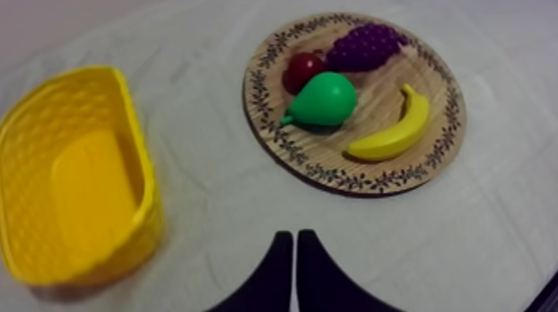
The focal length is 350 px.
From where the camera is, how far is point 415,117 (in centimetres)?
42.7

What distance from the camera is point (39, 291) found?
345mm

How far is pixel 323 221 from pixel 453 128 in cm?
22.7

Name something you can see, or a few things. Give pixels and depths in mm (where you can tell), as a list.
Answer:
- grapes [364, 46]: 483 mm
- basket [134, 152]

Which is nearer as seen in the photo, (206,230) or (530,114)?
(206,230)

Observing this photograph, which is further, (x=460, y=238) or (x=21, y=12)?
(x=21, y=12)

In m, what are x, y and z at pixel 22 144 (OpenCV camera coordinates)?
(-0.321, -0.016, 0.347)

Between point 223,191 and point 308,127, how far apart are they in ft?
0.44

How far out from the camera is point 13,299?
33.6 centimetres

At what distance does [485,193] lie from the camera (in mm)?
396

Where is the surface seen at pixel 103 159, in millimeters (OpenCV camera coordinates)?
(-237, 3, 428)

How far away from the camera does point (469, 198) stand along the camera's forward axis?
1.293ft

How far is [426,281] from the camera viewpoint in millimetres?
350

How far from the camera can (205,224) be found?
394mm

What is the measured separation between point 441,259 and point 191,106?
38.4 cm

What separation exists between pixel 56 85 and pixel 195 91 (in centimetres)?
20.4

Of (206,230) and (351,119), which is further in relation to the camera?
(351,119)

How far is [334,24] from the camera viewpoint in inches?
21.40
